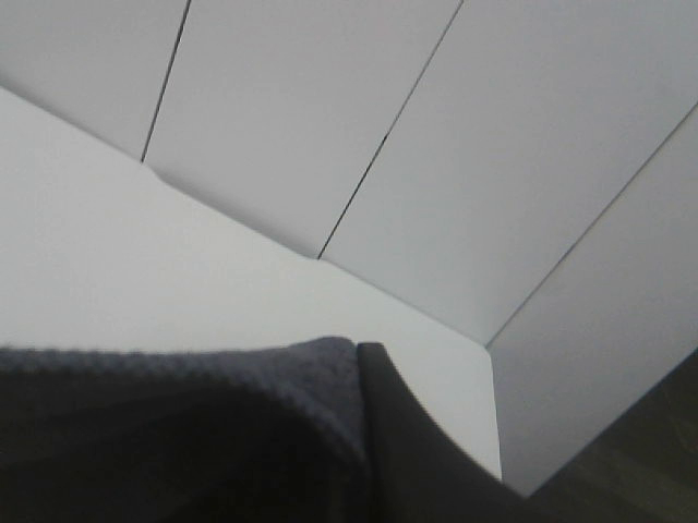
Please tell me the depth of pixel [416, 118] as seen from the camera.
70.1 centimeters
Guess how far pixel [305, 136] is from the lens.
74.5 centimeters
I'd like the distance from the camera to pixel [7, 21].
73.1 centimeters
